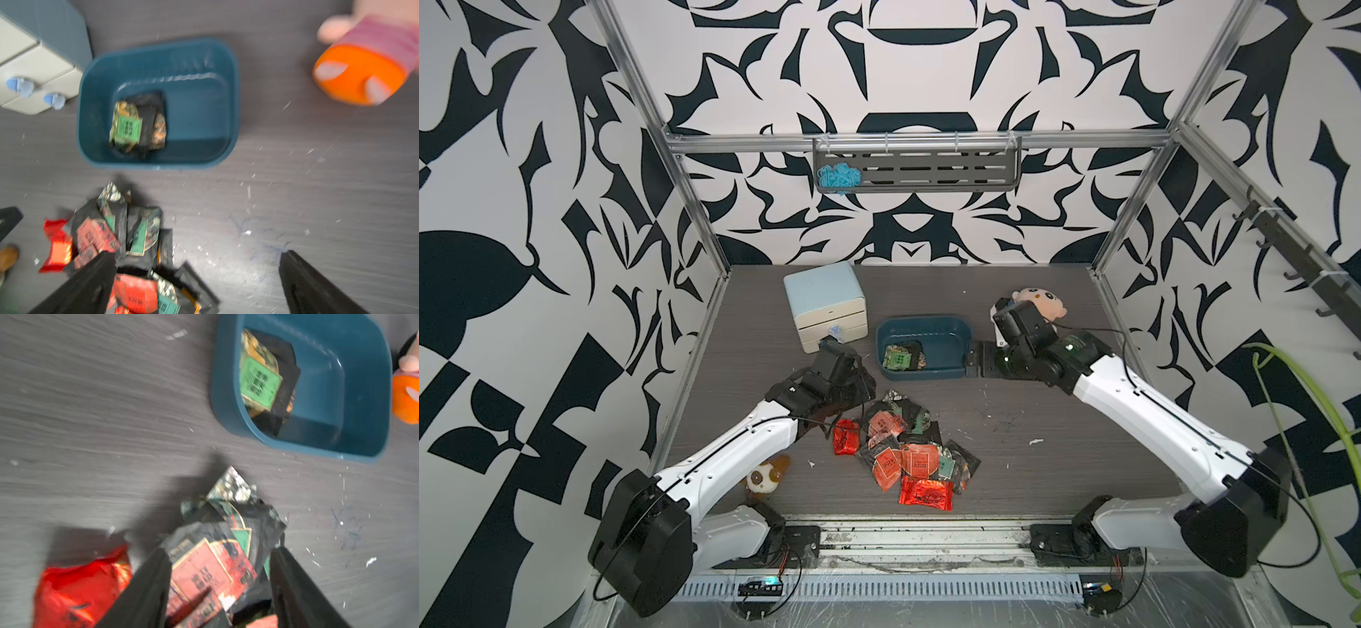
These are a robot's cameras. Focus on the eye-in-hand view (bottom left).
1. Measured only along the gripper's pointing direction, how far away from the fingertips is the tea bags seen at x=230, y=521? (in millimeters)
77 mm
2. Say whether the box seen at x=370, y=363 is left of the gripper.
no
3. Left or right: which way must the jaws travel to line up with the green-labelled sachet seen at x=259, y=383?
right
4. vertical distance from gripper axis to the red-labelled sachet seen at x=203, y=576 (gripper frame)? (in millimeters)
85 mm down
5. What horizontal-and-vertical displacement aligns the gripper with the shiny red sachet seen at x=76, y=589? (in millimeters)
88 mm to the left; 53 mm down
